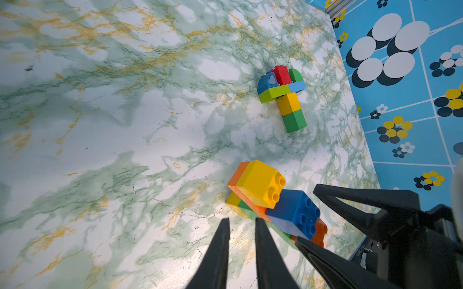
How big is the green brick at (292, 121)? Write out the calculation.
Physical size ≈ 4.3 cm
Opposite edges: (285, 125), (304, 117)
Size in pixels = √((304 - 285)² + (125 - 117)²) = 21 px
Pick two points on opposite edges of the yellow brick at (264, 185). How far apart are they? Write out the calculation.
Physical size ≈ 4.1 cm
Opposite edges: (243, 173), (279, 195)
Size in pixels = √((279 - 243)² + (195 - 173)²) = 42 px
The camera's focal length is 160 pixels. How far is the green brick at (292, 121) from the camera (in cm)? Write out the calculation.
Distance = focal length × physical size / size in pixels = 160 × 4.3 / 21 = 32.8 cm
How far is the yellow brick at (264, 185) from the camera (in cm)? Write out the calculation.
Distance = focal length × physical size / size in pixels = 160 × 4.1 / 42 = 15.6 cm
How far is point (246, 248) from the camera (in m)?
0.26
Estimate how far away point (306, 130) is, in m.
0.41
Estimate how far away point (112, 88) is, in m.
0.21
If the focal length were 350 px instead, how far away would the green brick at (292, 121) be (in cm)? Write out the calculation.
Distance = focal length × physical size / size in pixels = 350 × 4.3 / 21 = 71.7 cm
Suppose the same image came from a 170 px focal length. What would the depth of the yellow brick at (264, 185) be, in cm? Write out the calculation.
Distance = focal length × physical size / size in pixels = 170 × 4.1 / 42 = 16.6 cm
